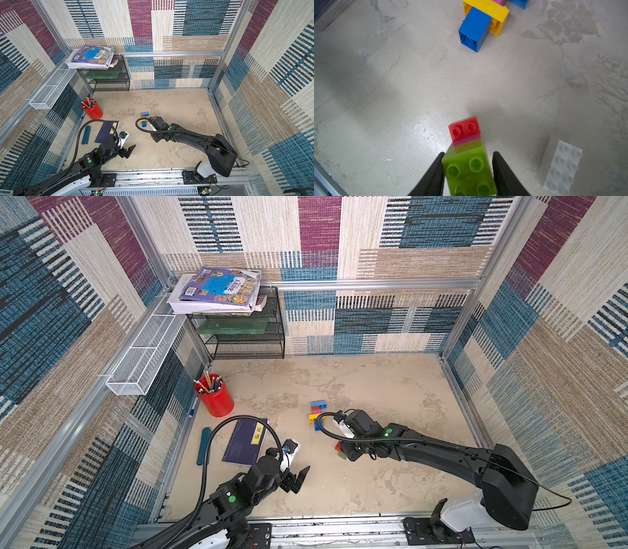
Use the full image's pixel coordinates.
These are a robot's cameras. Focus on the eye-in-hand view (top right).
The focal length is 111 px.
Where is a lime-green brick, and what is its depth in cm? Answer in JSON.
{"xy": [467, 169], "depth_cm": 7.6}
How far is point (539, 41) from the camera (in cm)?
17.7
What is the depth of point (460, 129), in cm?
11.5
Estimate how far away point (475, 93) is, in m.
0.18
